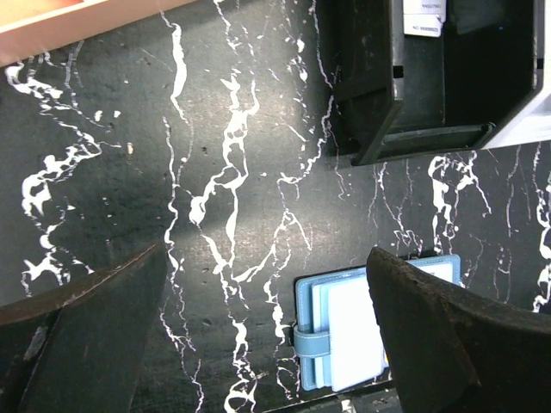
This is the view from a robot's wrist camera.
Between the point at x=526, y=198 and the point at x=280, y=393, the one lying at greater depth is the point at x=526, y=198.
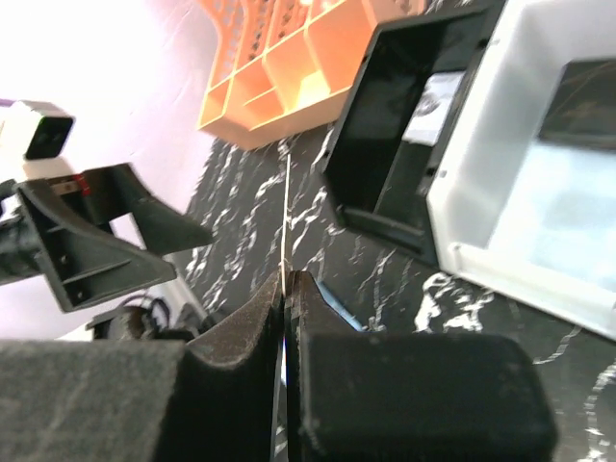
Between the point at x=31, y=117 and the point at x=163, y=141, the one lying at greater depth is the point at x=163, y=141.
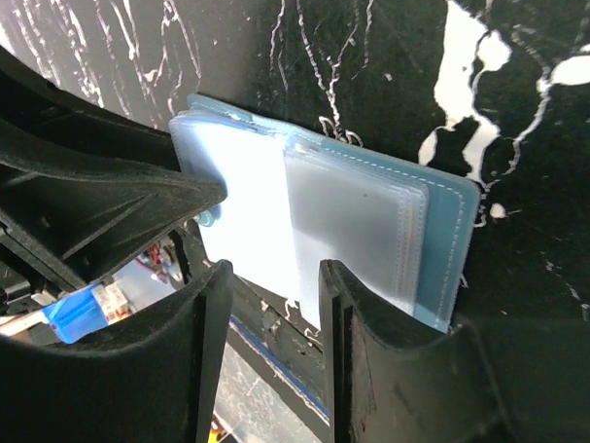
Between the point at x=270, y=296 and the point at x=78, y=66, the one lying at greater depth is the point at x=78, y=66.
